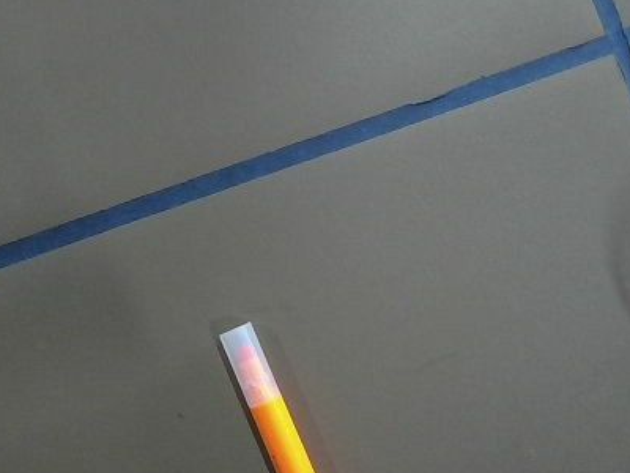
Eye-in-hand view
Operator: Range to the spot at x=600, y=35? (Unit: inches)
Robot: It's about 14.1 inches away.
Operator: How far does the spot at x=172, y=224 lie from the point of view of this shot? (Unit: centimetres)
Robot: The spot at x=172, y=224 sits about 34.2 centimetres away.
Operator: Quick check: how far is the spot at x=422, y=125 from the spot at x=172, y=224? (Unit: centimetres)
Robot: They're about 12.8 centimetres apart.
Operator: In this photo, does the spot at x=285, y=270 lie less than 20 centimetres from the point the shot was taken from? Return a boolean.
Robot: False
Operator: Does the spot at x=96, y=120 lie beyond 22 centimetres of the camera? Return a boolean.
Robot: True
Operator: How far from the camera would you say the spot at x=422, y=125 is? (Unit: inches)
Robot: About 13.8 inches.
